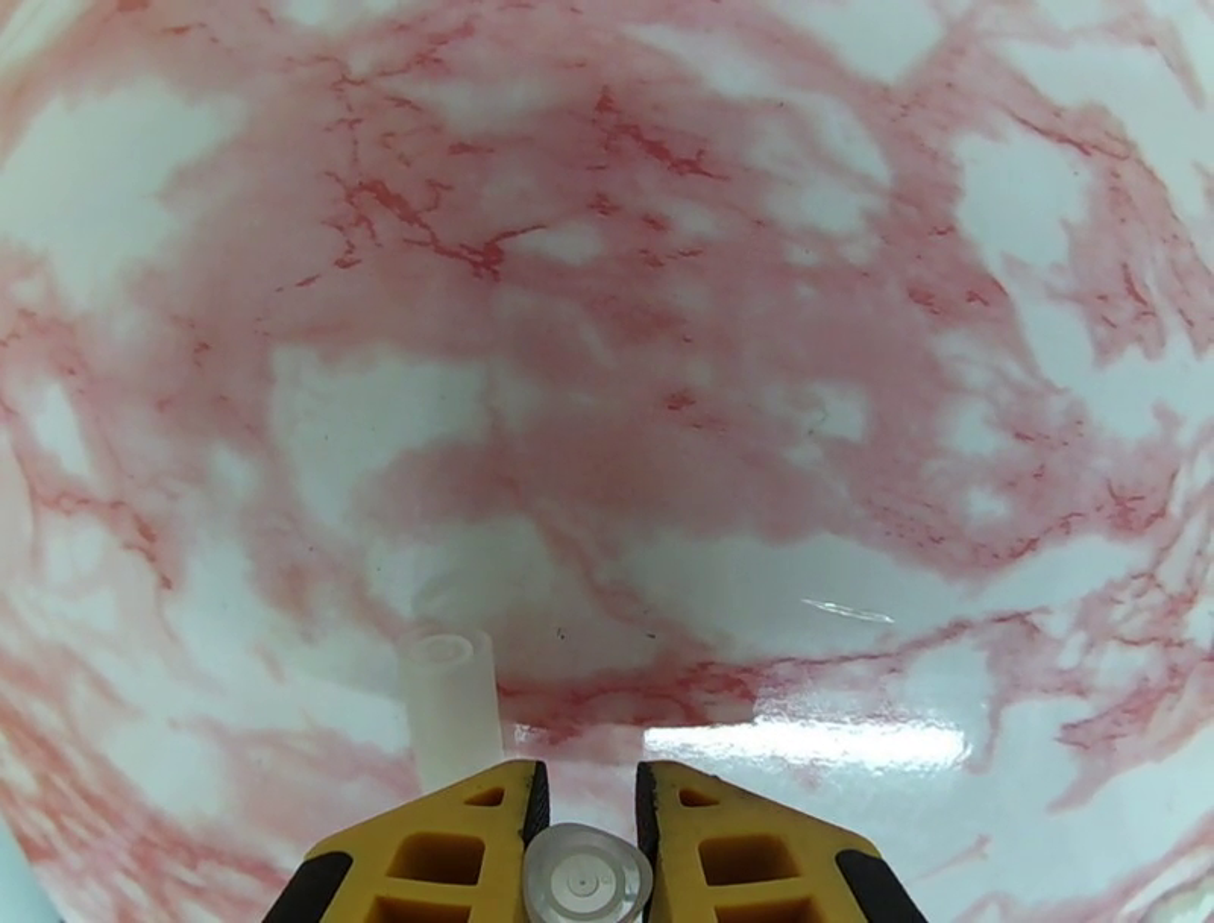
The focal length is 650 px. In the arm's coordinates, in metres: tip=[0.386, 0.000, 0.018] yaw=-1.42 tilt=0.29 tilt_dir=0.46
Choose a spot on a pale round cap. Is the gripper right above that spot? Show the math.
Pale round cap: at (589, 878)
Spot straight below the gripper: (613, 740)
Gap right in the image: about -0.001 m
Gap up in the image: about 0.008 m (measured in the arm's xy plane; from this camera angle, the point appears below the landing spot)
Image right, in the arm's axes = (cos(yaw), sin(yaw)) = (cos(-1.42), sin(-1.42)) = (0.150, -0.989)
Image up, in the arm's axes = (-sin(yaw), cos(yaw)) = (0.989, 0.150)
Move = gap right * image right + gap up * image up = -0.001 * (0.150, -0.989) + 0.008 * (0.989, 0.150) = (0.008, 0.002) m
New position = tip + move = (0.386, 0.000) + (0.008, 0.002) = (0.394, 0.002) m
Length of the move = sqrt(0.008^2 + 0.002^2) = 0.008 m
Lined up (within 0.02 m)? 0.008 < 0.02, so yes
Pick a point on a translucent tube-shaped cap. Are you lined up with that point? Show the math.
Translucent tube-shaped cap: at (451, 705)
Spot straight below the gripper: (613, 740)
Gap right in the image: about -0.027 m
Gap up in the image: about 0.006 m
Image right, in the arm's axes = (cos(yaw), sin(yaw)) = (cos(-1.42), sin(-1.42)) = (0.150, -0.989)
Image up, in the arm's axes = (-sin(yaw), cos(yaw)) = (0.989, 0.150)
Move = gap right * image right + gap up * image up = -0.027 * (0.150, -0.989) + 0.006 * (0.989, 0.150) = (0.002, 0.028) m
New position = tip + move = (0.386, 0.000) + (0.002, 0.028) = (0.388, 0.028) m
Length of the move = sqrt(0.002^2 + 0.028^2) = 0.028 m
Lined up (within 0.02 m)? 0.028 >= 0.02, so no
